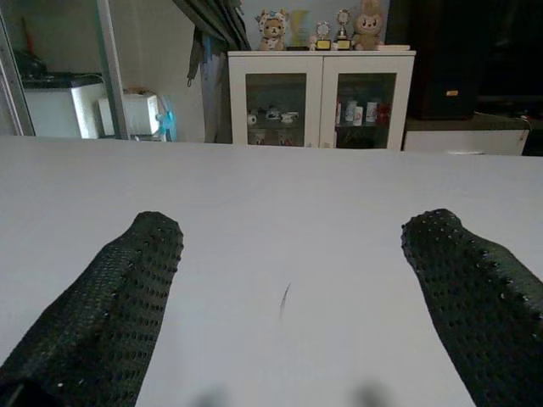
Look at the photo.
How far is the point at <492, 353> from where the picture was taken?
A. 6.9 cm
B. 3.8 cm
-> A
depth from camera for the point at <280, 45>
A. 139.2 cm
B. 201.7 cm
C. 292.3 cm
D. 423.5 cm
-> A
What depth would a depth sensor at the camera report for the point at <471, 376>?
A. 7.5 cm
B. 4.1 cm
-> A
